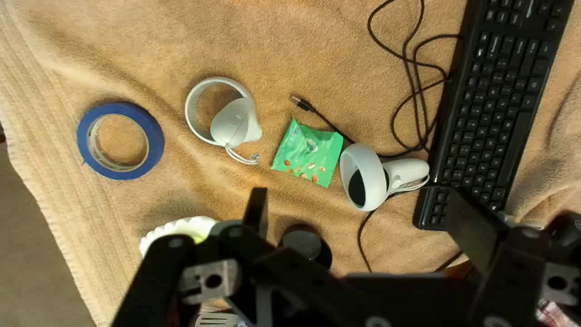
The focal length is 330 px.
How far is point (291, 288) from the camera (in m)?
0.083
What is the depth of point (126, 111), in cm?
44.2
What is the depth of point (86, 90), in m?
0.453
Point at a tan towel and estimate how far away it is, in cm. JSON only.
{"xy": [318, 59], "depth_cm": 45.3}
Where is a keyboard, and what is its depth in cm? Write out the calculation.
Position in the image: (495, 104)
Edges: (441, 99), (532, 124)
Size in the image = sqrt((532 - 441)^2 + (124 - 99)^2) = 94 px
Real size ≈ 14.2 cm
Distance = focal length * real size / size in the image = 330 * 14.2 / 94 = 49.9 cm
